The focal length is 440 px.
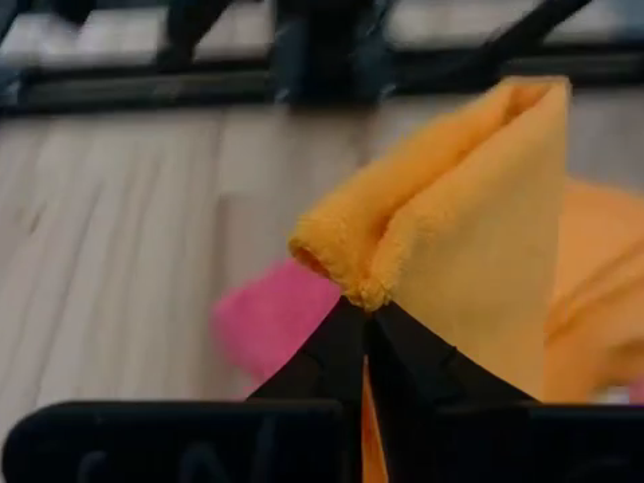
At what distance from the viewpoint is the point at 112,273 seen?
363 mm

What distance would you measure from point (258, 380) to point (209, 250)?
0.398 ft

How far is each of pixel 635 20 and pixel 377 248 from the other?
23.88 inches

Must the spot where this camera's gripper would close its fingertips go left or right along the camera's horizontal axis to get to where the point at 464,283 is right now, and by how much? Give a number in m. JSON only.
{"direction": "right", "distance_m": 0.028}

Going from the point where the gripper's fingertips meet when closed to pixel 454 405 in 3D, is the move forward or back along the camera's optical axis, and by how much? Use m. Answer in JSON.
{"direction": "back", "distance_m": 0.053}

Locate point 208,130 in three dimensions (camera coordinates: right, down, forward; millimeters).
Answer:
(-116, -113, 449)

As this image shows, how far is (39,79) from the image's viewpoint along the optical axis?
0.479m

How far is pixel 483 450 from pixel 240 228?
0.351 m

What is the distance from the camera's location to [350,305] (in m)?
0.098

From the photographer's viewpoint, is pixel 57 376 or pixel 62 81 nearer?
pixel 57 376

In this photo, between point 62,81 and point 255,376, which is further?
point 62,81

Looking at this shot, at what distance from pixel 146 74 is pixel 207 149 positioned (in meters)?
0.133

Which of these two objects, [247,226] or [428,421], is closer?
[428,421]

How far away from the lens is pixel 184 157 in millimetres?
430

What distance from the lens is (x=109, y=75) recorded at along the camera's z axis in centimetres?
48.4

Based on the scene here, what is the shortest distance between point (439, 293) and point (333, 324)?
0.041 metres

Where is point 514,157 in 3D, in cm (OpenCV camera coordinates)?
(5.9, -2.6, 13.2)

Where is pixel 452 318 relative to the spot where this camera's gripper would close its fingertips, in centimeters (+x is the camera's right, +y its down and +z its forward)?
(2.4, 0.2, 1.2)

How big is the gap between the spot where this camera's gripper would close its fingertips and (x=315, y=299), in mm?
215

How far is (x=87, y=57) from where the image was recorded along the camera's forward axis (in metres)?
0.514

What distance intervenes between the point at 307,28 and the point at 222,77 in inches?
4.66

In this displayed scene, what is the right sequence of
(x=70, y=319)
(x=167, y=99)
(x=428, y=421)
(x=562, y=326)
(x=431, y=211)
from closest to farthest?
1. (x=428, y=421)
2. (x=431, y=211)
3. (x=562, y=326)
4. (x=70, y=319)
5. (x=167, y=99)

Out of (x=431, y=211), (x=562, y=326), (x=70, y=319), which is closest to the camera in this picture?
(x=431, y=211)

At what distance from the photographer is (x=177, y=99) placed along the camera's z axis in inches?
18.30

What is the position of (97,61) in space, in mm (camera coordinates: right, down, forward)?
(-258, -207, 502)

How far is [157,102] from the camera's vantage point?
46.5 cm

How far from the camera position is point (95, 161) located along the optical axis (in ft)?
1.415
